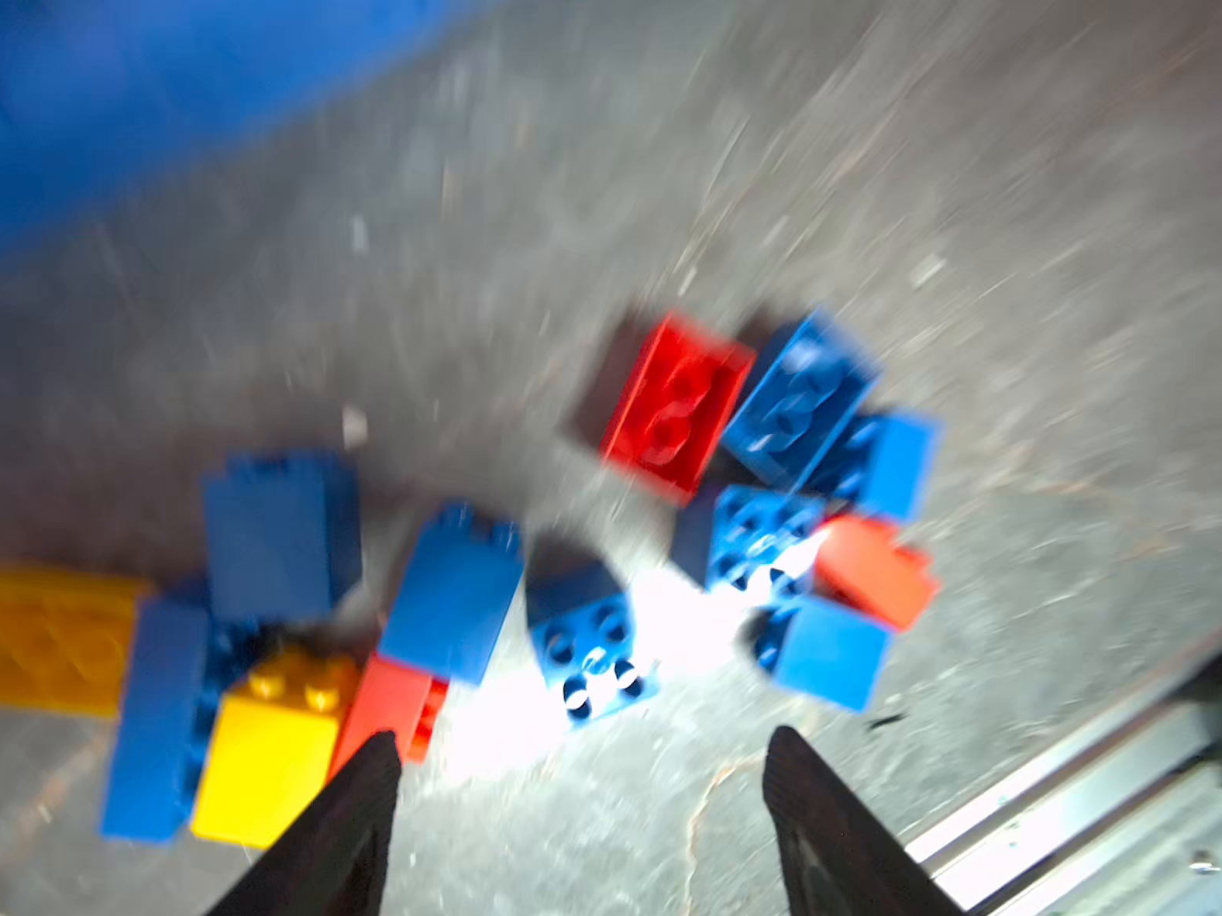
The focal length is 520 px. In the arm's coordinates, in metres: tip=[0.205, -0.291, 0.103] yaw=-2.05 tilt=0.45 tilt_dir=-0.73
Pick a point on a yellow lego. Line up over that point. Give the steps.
Yellow lego: pixel (280, 718)
Going straight down, the gripper lands at: (553, 644)
Offset right in the image ≈ -0.079 m
Offset up in the image ≈ -0.021 m
Image right, in the arm's axes = (cos(yaw), sin(yaw)) = (cos(-2.05), sin(-2.05)) = (-0.461, -0.887)
Image up, in the arm's axes = (-sin(yaw), cos(yaw)) = (0.887, -0.461)
Move = offset right × image right + offset up × image up = -0.079 × (-0.461, -0.887) + (-0.021) × (0.887, -0.461) = (0.018, 0.080) m
New position = tip + move = (0.205, -0.291) + (0.018, 0.080) = (0.223, -0.211) m
Length of the move = √(0.018² + 0.080²) = 0.082 m
Lined up already (within 0.02 m)? 0.082 ≥ 0.02, so no
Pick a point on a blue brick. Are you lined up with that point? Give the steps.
Blue brick: pixel (812, 379)
Going straight down, the gripper lands at: (553, 644)
Offset right in the image ≈ 0.089 m
Offset up in the image ≈ 0.073 m
Image right, in the arm's axes = (cos(yaw), sin(yaw)) = (cos(-2.05), sin(-2.05)) = (-0.461, -0.887)
Image up, in the arm's axes = (-sin(yaw), cos(yaw)) = (0.887, -0.461)
Move = offset right × image right + offset up × image up = 0.089 × (-0.461, -0.887) + 0.073 × (0.887, -0.461) = (0.024, -0.113) m
New position = tip + move = (0.205, -0.291) + (0.024, -0.113) = (0.229, -0.404) m
Length of the move = √(0.024² + (-0.113)²) = 0.116 m
Lined up (within 0.02 m)? 0.116 ≥ 0.02, so no
